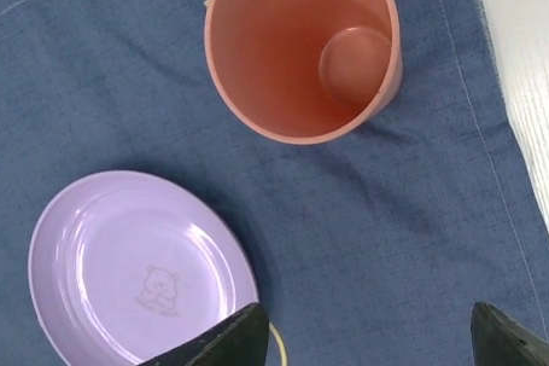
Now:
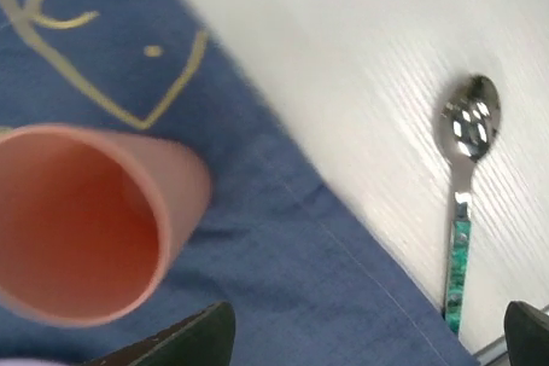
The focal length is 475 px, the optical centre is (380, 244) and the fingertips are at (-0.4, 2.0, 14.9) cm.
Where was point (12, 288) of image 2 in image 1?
[226, 84]
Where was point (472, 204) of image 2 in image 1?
out of view
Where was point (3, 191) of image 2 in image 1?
out of view
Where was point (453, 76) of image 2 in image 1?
out of view
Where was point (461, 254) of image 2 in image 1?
out of view
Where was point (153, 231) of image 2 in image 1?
[331, 108]
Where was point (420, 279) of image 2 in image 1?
out of view
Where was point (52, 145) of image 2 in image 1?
out of view
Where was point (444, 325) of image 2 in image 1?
out of view
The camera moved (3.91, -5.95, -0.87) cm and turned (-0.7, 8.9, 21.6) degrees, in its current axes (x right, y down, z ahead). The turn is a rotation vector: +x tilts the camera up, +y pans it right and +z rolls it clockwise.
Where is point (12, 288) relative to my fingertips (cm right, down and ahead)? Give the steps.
In image 1: (226, 84)
Lens distortion: small
With the camera's turn undone = (226, 84) rotated by (0.7, -8.9, -21.6) degrees = (86, 153)
Shift in y = 153 - 288 = -135 px
Pixels from centre = 153 - 244 = -91 px
Depth = (focal length * move down - pixels from centre * move ahead) / shift = (475 * (-5.95) - (-91) * (-0.87)) / (-135) = (-2826.25 - 79.17) / (-135) = -2905.42 / (-135) = 21.5 cm
Right of the camera ~ -16.9 cm
Down from the camera ~ 2.0 cm
From the fingertips = (right, down, depth) - fingertips = (-16.9, 2.0, 21.5) - (-0.4, 2.0, 14.9) = (-16.5, 0.0, 6.6) cm
Between the fingers? no
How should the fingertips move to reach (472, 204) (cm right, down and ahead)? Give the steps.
In image 1: out of view, so can't triangulate
Estimated depth ~ 34.2 cm
Right of the camera = (x - centre x) * depth / focal length = (472 - 380) * 34.2 / 475 = 6.6 cm
Down from the camera = (y - centre y) * depth / focal length = (204 - 244) * 34.2 / 475 = -2.9 cm
From the fingertips = (right, down, depth) - fingertips = (6.6, -2.9, 34.2) - (-0.4, 2.0, 14.9) = (7.0, -4.9, 19.3) cm
Between the fingers? no
